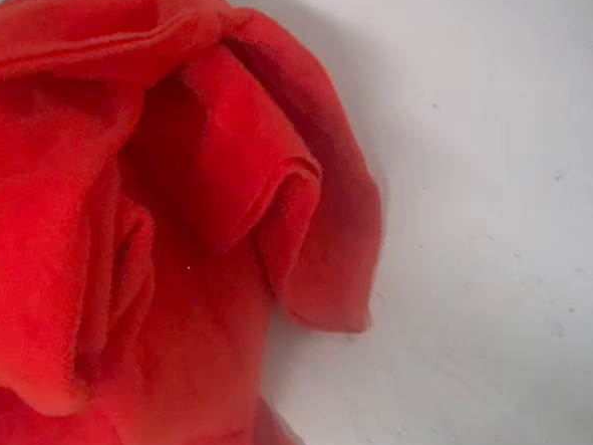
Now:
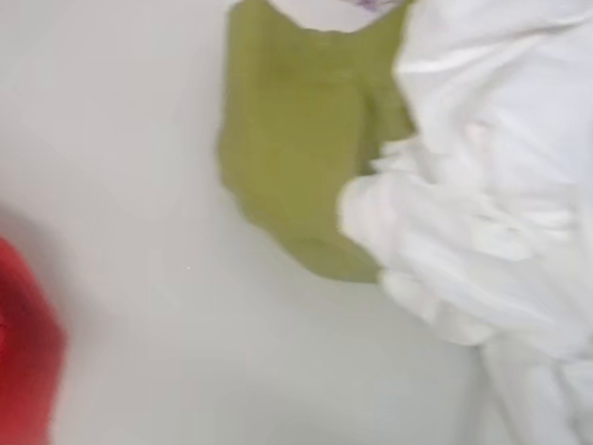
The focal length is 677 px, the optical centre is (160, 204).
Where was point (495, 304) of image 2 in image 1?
out of view
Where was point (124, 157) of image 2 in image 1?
out of view
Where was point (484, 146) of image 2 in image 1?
out of view
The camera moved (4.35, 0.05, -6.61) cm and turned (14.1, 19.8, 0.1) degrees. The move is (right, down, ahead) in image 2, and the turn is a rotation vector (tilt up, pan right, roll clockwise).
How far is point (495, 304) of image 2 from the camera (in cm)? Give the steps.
Same point in image 1: out of view, so can't triangulate
Depth by eye ≈ 29.2 cm
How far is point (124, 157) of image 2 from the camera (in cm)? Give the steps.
Same point in image 1: out of view, so can't triangulate
Depth by eye ≈ 41.2 cm
